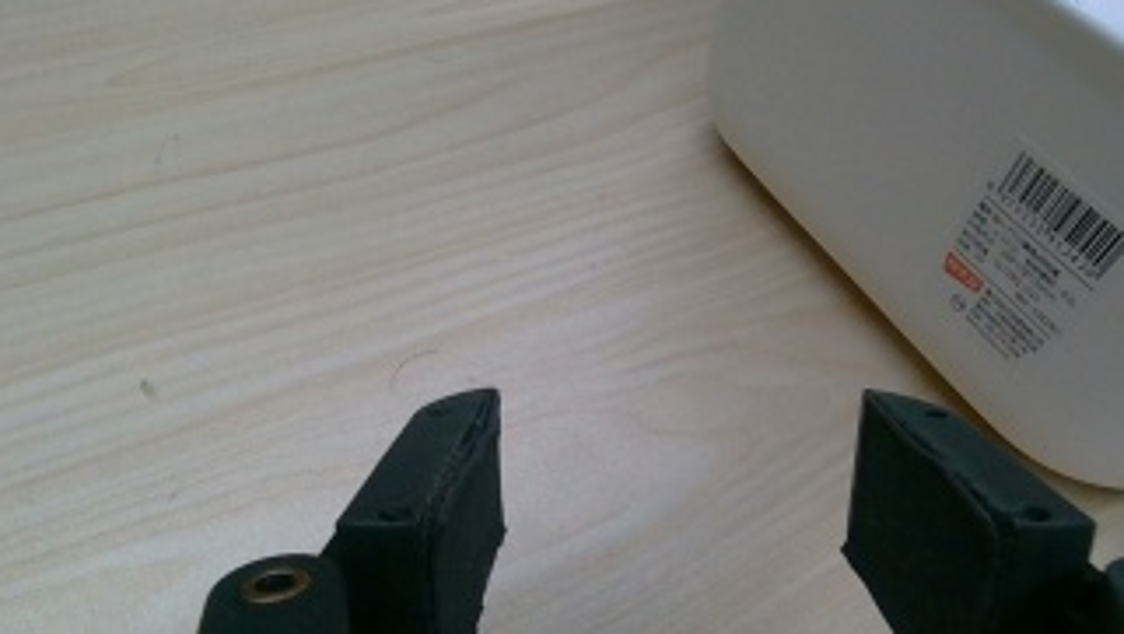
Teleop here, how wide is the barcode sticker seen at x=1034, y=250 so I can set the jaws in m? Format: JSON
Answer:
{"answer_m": 0.027}
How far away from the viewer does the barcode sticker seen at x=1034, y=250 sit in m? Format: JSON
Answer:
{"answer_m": 0.137}
